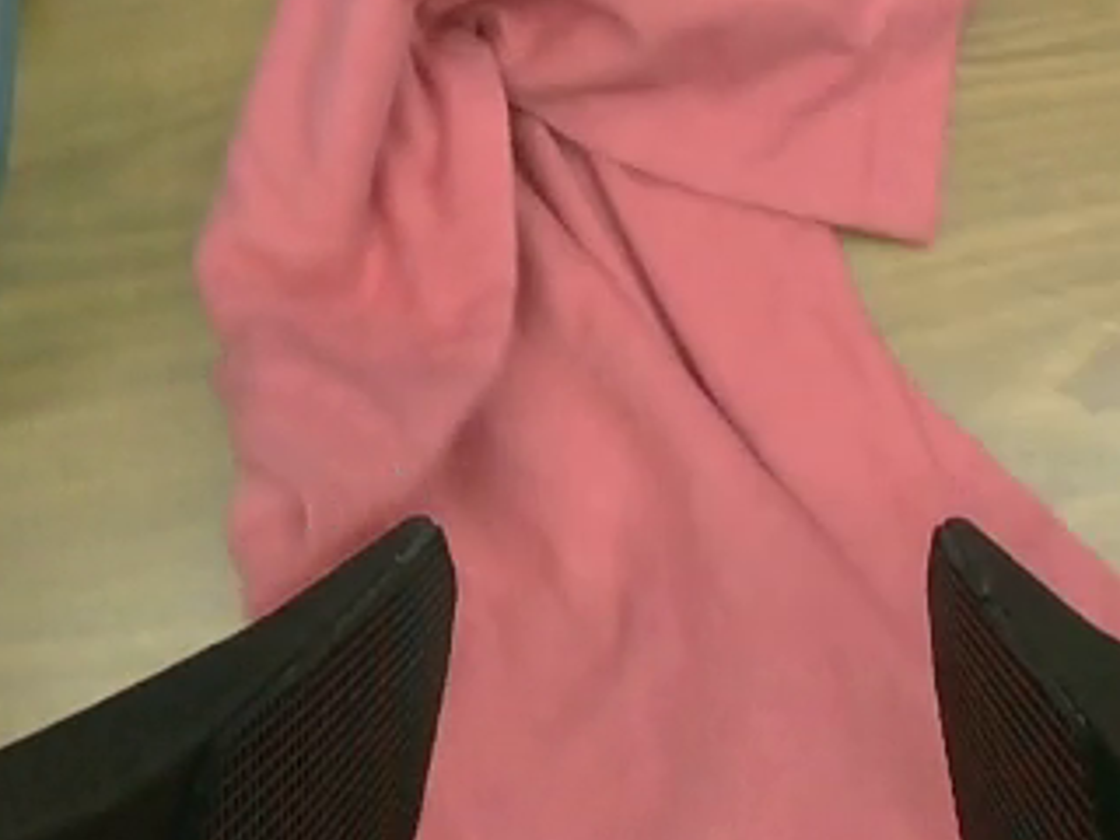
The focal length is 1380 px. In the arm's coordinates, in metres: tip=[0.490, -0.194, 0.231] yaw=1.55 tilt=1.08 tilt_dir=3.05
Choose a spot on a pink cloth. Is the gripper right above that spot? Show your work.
Pink cloth: pixel (596, 68)
Where the gripper would land: (620, 613)
Offset right in the picture: about -0.009 m
Offset up in the picture: about 0.134 m
Picture right, in the arm's axes = (cos(yaw), sin(yaw)) = (cos(1.55), sin(1.55)) = (0.021, 1.000)
Picture up, in the arm's axes = (-sin(yaw), cos(yaw)) = (-1.000, 0.021)
Move = offset right * picture right + offset up * picture up = -0.009 * (0.021, 1.000) + 0.134 * (-1.000, 0.021) = (-0.134, -0.006) m
Target = tip + move = (0.490, -0.194) + (-0.134, -0.006) = (0.356, -0.200) m
Distance to move = sqrt((-0.134)^2 + (-0.006)^2) = 0.134 m
Lined up (within 0.02 m)? 0.134 >= 0.02, so no
